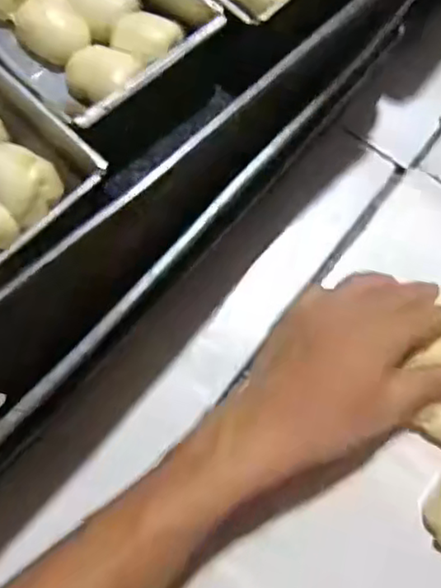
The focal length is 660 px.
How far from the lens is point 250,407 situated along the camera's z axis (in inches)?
13.95

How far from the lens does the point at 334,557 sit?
436 mm

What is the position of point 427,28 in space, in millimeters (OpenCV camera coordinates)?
(160, -207, 490)

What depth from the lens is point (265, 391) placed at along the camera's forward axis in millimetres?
357

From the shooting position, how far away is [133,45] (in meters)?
0.347

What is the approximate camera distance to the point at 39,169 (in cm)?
31.2

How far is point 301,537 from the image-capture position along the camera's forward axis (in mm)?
443

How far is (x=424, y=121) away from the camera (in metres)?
0.473

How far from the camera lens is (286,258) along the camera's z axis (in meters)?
0.451

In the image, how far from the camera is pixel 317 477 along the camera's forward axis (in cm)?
37.3
